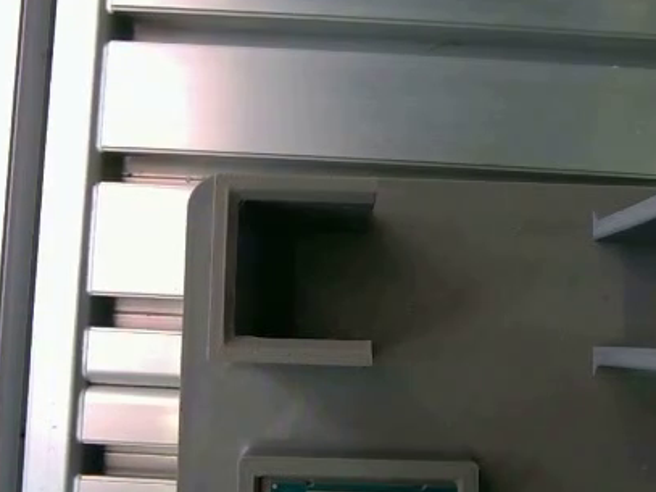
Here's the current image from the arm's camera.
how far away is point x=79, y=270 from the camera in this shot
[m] 0.175 metres
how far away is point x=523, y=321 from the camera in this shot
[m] 0.165 metres
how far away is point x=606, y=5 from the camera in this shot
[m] 0.182 metres
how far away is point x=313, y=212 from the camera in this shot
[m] 0.143 metres
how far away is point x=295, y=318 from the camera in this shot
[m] 0.165 metres
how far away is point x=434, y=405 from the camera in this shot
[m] 0.162 metres
